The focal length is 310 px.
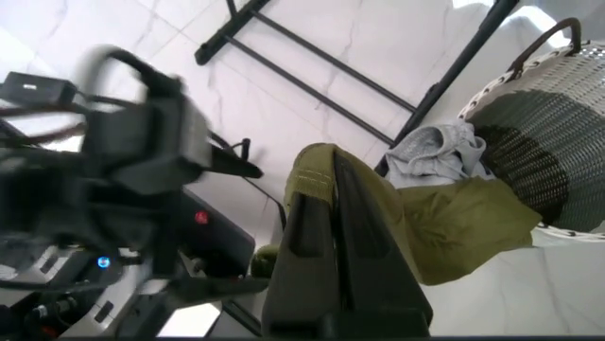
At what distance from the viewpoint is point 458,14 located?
110.4 cm

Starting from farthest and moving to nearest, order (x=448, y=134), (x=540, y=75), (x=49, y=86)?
(x=49, y=86), (x=540, y=75), (x=448, y=134)

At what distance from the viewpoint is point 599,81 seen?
1.997 ft

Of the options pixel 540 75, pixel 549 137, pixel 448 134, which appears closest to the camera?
pixel 448 134

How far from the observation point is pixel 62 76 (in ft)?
3.478

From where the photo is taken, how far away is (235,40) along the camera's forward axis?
1.087 metres

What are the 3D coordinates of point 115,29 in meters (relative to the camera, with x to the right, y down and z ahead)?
(-0.674, -0.519, 1.113)

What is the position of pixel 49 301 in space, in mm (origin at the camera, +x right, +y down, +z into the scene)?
(-321, 168, 388)

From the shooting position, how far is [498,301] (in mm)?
836

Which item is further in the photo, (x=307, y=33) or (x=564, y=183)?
(x=307, y=33)

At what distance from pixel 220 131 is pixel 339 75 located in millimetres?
447

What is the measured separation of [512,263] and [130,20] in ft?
4.958

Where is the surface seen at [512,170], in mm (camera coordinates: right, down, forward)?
(620, 0, 873)

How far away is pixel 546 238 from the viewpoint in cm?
48.0

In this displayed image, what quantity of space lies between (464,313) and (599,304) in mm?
373

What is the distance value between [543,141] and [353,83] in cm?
56.7

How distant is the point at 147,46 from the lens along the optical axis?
1.089m

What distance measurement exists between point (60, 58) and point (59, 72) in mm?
59

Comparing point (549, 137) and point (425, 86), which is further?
point (425, 86)

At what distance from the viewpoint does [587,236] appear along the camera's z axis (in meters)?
0.430

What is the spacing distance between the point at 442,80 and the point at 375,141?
31.3 centimetres

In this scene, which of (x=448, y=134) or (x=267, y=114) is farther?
(x=267, y=114)

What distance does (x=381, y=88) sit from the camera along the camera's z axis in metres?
1.013
